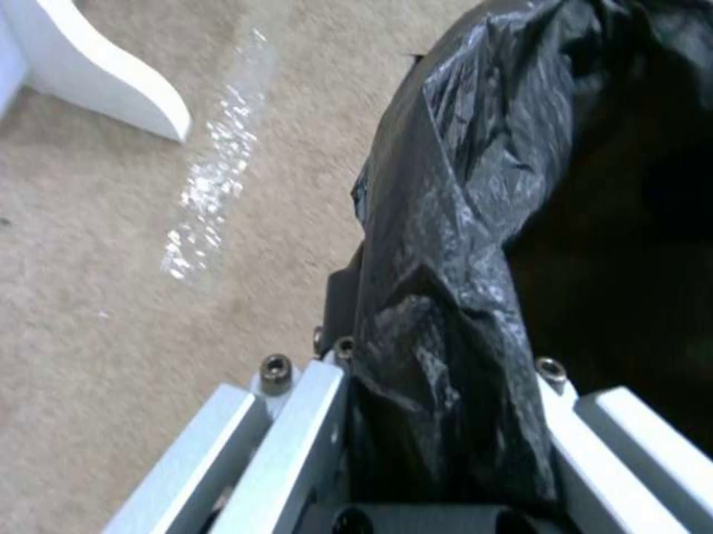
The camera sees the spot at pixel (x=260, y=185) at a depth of 39.9 centimetres.
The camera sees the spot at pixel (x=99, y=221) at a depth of 34.8 centimetres.
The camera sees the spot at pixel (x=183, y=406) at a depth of 31.7 centimetres.
